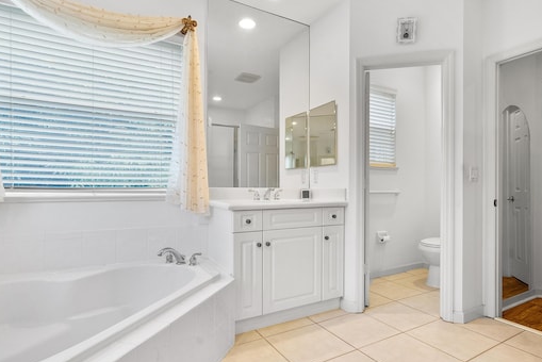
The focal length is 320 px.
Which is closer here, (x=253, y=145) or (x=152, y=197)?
(x=152, y=197)

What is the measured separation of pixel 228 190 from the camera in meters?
2.70

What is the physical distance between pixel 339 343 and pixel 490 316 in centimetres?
129

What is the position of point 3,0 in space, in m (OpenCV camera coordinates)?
(-1.62, -1.10, 2.04)

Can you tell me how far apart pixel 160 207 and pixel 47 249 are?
0.70 metres

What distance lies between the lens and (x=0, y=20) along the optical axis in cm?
206

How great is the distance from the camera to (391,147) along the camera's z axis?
3462 mm

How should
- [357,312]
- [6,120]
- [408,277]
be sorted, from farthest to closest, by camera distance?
1. [408,277]
2. [357,312]
3. [6,120]

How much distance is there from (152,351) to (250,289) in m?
0.94

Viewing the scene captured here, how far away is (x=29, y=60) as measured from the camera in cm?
211

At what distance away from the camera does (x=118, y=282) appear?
2.13 meters

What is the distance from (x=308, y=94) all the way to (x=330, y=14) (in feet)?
2.34

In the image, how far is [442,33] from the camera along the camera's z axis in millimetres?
2321

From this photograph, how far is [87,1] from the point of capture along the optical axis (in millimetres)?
2233

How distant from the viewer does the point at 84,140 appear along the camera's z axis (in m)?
2.27

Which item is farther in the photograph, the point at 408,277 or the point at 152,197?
the point at 408,277

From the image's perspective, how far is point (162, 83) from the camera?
8.22ft

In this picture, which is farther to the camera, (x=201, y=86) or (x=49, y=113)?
(x=201, y=86)

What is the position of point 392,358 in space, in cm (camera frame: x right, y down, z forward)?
(71, 103, 182)

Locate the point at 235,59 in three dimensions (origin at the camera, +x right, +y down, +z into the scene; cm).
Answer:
(-30, -106, 277)

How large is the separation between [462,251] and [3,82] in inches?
128

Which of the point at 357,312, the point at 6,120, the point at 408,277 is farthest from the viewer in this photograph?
the point at 408,277

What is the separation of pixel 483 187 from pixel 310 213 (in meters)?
1.36
